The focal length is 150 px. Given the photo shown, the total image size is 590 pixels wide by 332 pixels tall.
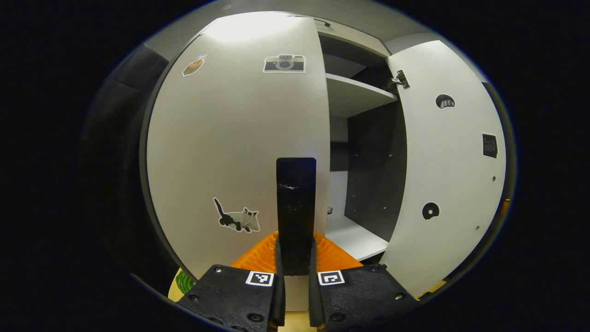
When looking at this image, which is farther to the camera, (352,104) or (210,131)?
(352,104)

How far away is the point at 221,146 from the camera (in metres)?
0.144

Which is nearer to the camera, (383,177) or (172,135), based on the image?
(172,135)

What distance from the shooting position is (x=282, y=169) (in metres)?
0.117

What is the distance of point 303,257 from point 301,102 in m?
0.190

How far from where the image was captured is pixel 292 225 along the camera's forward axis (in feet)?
0.399

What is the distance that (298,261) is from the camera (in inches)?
4.92

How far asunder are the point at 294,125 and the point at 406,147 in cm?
29.2

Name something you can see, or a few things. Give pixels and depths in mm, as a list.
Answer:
- shoe cabinet (359, 138): 465 mm

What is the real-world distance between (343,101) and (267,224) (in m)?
0.381

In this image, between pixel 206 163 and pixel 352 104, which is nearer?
pixel 206 163

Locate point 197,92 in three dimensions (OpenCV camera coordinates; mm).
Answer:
(-126, -111, 134)

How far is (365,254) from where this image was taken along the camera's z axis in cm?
29.2

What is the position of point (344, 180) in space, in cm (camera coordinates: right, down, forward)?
(19.1, 5.3, 55.0)

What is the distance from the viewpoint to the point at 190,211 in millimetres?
146

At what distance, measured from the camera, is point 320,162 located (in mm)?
156

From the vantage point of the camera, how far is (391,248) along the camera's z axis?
0.283 metres

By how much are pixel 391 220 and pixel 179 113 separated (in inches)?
20.11
